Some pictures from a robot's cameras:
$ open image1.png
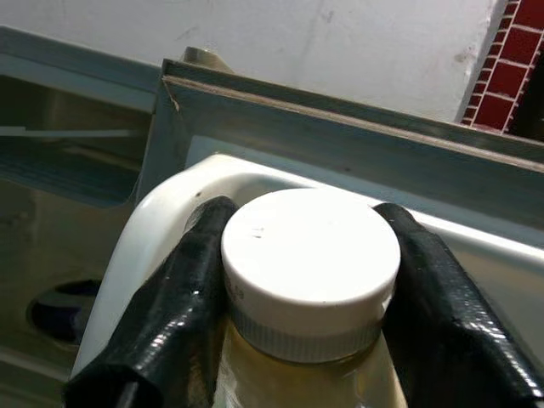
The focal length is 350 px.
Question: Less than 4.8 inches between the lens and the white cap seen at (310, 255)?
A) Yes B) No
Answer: A) Yes

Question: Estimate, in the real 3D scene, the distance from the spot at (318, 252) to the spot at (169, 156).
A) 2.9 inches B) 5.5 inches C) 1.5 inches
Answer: B) 5.5 inches

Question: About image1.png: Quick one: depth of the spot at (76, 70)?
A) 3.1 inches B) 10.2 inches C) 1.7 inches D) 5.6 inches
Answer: B) 10.2 inches

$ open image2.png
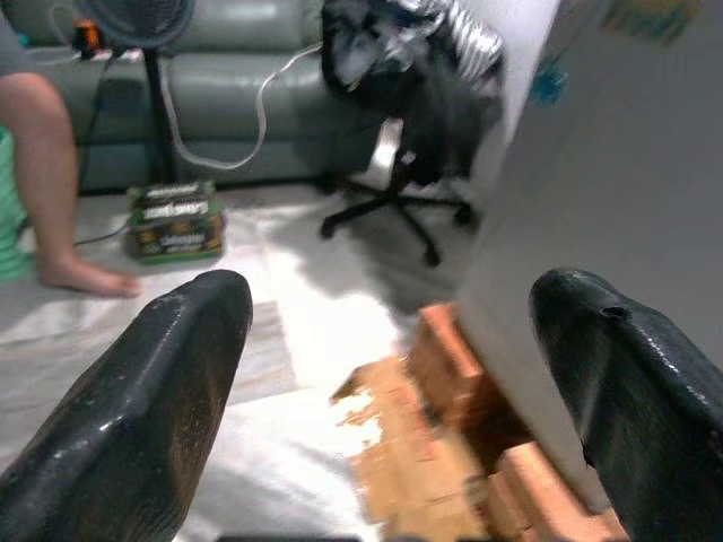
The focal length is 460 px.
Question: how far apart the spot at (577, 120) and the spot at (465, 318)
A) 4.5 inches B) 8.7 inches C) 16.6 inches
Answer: C) 16.6 inches

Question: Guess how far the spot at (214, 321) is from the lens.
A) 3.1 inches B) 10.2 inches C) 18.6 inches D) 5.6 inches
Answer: A) 3.1 inches

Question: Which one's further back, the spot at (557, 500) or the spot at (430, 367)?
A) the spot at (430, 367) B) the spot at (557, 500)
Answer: A) the spot at (430, 367)

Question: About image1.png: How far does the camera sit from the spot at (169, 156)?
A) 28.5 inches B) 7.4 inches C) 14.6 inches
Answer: B) 7.4 inches

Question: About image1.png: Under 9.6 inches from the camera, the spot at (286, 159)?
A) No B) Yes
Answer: B) Yes

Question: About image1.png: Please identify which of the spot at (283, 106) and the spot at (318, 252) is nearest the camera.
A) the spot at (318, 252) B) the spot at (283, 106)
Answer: A) the spot at (318, 252)

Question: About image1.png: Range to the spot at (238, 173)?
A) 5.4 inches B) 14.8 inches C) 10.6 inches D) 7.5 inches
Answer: A) 5.4 inches

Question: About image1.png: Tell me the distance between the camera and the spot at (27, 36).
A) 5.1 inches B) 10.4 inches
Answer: B) 10.4 inches

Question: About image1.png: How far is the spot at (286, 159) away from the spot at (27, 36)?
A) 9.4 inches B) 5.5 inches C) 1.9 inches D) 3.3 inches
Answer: A) 9.4 inches

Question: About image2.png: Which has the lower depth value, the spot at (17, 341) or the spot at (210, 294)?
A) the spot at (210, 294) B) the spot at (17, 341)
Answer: A) the spot at (210, 294)

